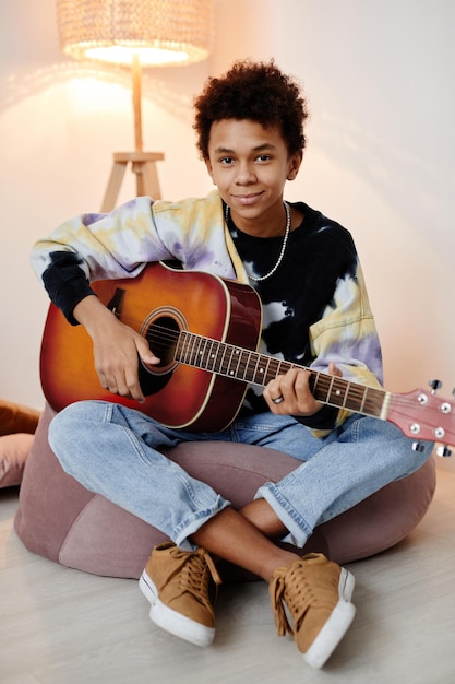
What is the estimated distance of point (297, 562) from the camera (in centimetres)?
138

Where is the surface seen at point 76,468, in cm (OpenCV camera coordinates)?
(-27, 23, 155)

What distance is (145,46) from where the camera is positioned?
2438 mm

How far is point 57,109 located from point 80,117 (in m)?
0.08

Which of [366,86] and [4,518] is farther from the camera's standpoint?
[366,86]

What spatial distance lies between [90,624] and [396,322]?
133cm

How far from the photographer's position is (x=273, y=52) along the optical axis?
106 inches

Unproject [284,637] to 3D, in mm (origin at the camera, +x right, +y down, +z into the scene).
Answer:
(91, 471, 1381)

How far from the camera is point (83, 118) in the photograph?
2854 millimetres

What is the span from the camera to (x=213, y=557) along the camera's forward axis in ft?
4.94

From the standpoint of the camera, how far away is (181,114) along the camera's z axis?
9.92 ft

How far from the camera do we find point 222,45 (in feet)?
9.56

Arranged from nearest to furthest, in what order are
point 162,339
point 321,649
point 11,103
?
point 321,649 < point 162,339 < point 11,103

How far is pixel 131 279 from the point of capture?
69.6 inches

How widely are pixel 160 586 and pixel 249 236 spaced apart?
28.4 inches

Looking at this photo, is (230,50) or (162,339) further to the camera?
(230,50)

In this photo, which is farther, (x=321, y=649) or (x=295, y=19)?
(x=295, y=19)

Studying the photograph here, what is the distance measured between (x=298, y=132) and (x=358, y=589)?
88cm

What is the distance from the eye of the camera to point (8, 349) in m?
2.81

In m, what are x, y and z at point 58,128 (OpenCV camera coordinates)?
(-0.55, -0.69, 2.80)

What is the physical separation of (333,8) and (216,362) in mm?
1375

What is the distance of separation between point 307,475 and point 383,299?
1041mm

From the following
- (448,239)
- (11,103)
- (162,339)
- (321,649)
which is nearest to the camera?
(321,649)
